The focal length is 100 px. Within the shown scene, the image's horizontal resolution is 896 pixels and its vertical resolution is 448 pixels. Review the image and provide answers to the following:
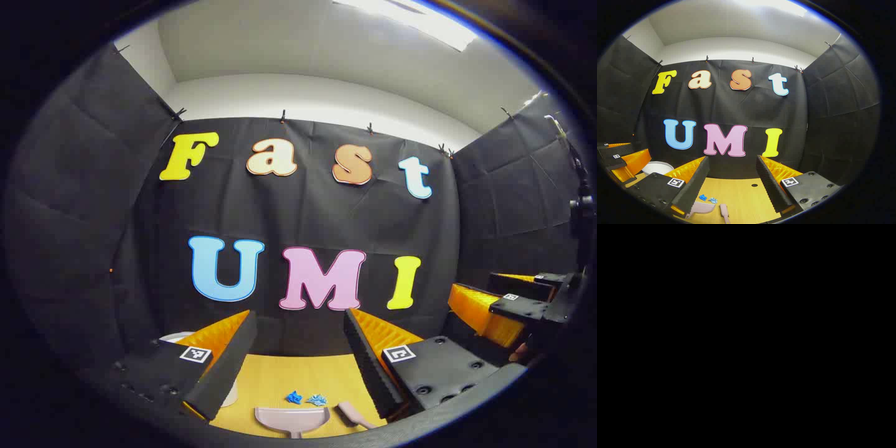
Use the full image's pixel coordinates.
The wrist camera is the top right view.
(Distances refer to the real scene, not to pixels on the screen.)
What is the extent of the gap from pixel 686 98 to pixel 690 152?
0.463 m

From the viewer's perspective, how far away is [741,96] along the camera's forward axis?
27.54 inches

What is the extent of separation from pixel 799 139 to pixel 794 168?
12.04 inches

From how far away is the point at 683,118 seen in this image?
614mm

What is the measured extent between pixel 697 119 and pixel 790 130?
0.715m

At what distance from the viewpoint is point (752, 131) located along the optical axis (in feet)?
2.217

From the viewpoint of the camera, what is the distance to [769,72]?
79.9 cm

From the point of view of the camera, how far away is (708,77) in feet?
2.242

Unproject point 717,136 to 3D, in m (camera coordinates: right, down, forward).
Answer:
(-0.186, 0.187, 0.623)

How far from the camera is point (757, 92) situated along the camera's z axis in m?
0.727

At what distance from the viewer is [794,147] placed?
2.374 feet

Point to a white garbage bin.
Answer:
[657, 168]

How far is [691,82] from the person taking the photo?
25.72 inches

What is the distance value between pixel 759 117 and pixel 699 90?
1.583 feet

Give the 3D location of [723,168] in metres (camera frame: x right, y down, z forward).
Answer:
(-0.150, 0.462, 0.602)
